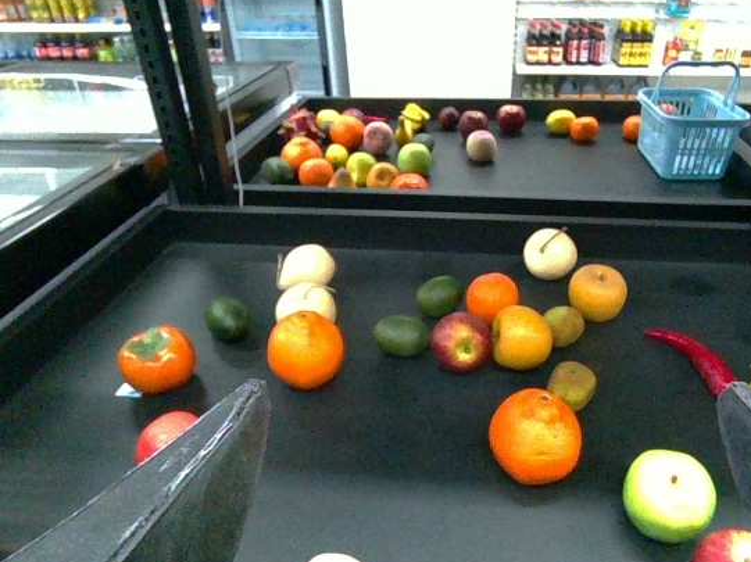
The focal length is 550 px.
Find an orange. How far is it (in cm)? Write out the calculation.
Location: (535, 435)
Edges: (501, 403), (571, 473)
Size in pixels = √((571 - 501)² + (473 - 403)²) = 99 px
Actual size ≈ 10.0 cm
Depth = focal length · actual size / size in pixels = 550 · 10.0 / 99 = 55.6 cm
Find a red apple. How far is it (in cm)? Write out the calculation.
Location: (461, 344)
Edges: (461, 311), (461, 372)
Size in pixels = 372 - 311 = 61 px
Actual size ≈ 8.1 cm
Depth = focal length · actual size / size in pixels = 550 · 8.1 / 61 = 73.0 cm
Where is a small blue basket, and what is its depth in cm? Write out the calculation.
Location: (686, 146)
Edges: (642, 120), (750, 120)
Size in pixels = 750 - 642 = 108 px
Actual size ≈ 28.4 cm
Depth = focal length · actual size / size in pixels = 550 · 28.4 / 108 = 144.6 cm
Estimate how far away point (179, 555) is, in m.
0.072
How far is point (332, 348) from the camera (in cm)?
70.0
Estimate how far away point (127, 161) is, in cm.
101.4
